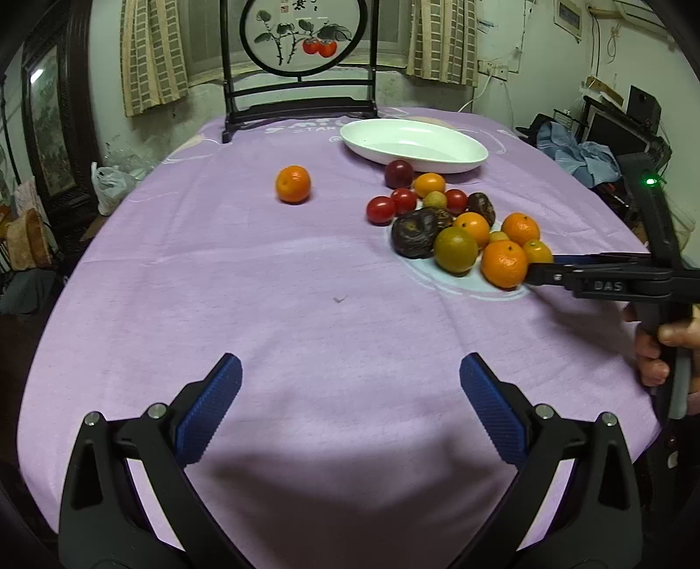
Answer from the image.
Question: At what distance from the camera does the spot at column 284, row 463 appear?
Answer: ~11.6 centimeters

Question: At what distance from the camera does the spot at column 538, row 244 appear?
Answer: ~20.6 centimeters

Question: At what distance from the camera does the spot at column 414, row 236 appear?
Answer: ~22.9 centimeters

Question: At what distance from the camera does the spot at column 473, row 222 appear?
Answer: ~22.7 centimeters

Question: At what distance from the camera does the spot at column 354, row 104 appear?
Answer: ~54.8 centimeters

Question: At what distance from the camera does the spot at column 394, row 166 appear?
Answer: ~30.9 centimeters

